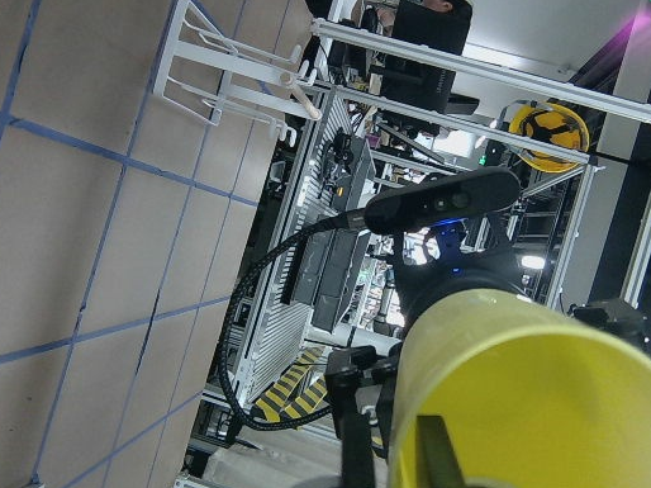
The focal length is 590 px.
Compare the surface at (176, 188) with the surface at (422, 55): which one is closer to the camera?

the surface at (176, 188)

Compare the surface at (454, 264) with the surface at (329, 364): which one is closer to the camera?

the surface at (329, 364)

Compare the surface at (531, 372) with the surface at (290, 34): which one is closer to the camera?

the surface at (531, 372)

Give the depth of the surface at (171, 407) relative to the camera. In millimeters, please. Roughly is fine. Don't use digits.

one thousand two hundred seventy-one millimetres

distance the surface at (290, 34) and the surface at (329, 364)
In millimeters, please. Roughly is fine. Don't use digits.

one thousand one hundred fifty-four millimetres

